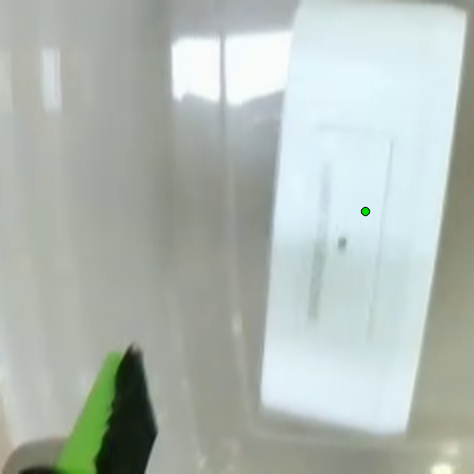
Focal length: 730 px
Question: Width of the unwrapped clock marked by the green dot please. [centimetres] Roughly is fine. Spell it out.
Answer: five centimetres

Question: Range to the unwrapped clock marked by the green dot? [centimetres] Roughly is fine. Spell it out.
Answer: twenty centimetres

